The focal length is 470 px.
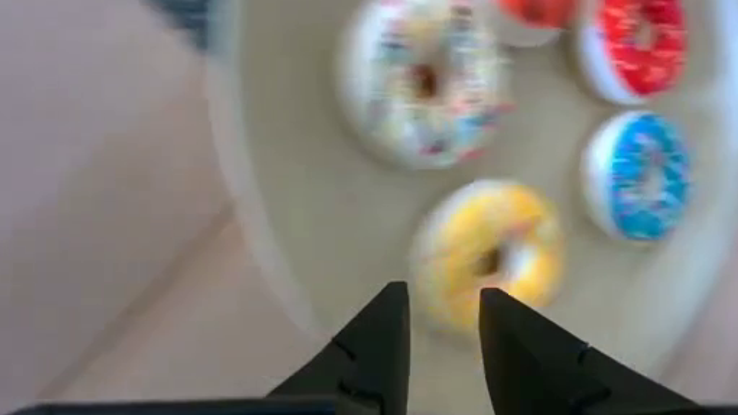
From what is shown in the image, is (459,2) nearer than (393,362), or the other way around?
(393,362)

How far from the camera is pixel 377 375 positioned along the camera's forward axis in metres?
0.06

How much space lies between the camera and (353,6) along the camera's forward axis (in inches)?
5.14

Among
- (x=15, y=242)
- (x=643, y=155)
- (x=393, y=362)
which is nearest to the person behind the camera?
(x=393, y=362)

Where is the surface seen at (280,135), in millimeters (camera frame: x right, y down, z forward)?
(-21, -17, 115)

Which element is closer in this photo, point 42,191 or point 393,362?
point 393,362

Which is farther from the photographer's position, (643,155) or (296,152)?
(643,155)

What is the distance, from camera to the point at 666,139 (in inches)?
6.54

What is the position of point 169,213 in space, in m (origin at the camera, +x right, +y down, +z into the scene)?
(-0.051, 0.002, 0.126)

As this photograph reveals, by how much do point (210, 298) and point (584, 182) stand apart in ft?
0.43

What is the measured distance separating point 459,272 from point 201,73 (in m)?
0.09

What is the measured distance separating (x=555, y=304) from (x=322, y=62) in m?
0.12

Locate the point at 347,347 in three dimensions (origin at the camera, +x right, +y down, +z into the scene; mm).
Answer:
(-3, 22, 73)

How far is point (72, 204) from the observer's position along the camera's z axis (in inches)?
4.64

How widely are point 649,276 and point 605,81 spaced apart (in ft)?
0.27

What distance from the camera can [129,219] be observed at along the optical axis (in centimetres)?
12.2

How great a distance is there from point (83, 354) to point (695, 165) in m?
0.23

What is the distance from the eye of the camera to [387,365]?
67mm

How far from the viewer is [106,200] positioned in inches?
4.74

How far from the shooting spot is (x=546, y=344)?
0.07 m

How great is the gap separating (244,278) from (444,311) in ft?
0.19

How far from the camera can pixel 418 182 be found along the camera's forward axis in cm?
14.2

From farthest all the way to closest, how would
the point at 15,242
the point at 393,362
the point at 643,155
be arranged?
the point at 643,155
the point at 15,242
the point at 393,362
